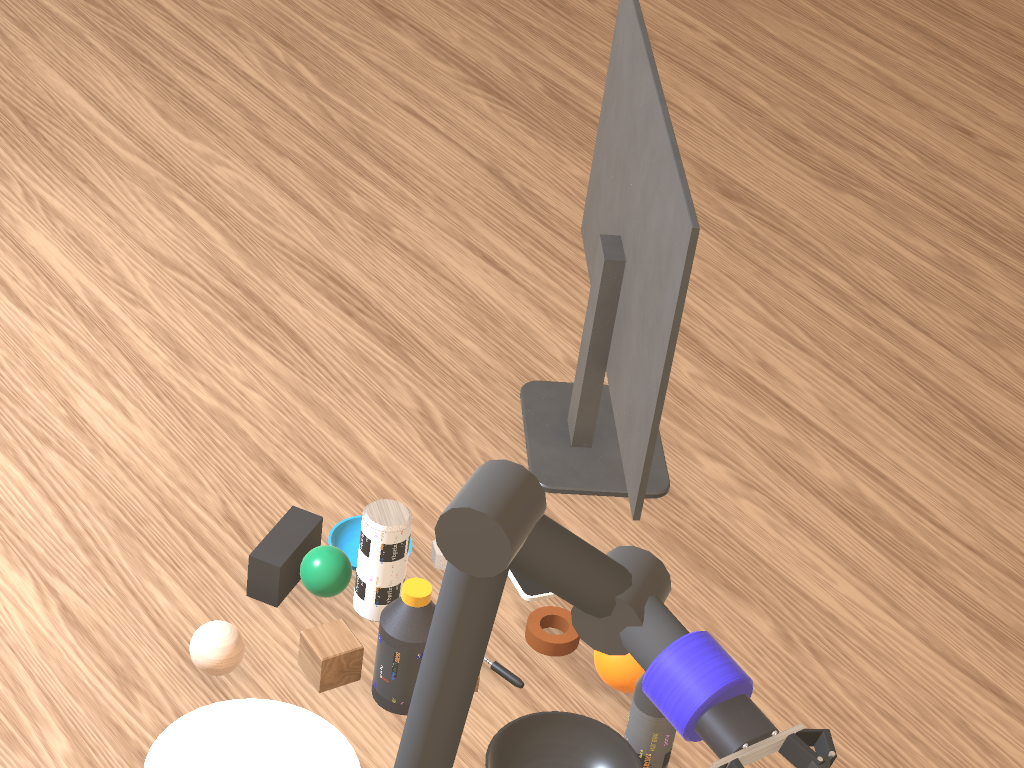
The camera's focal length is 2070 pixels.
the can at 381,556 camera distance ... 2.17 m
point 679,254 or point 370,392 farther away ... Point 370,392
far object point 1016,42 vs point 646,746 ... Point 1016,42
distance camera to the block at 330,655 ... 2.11 m
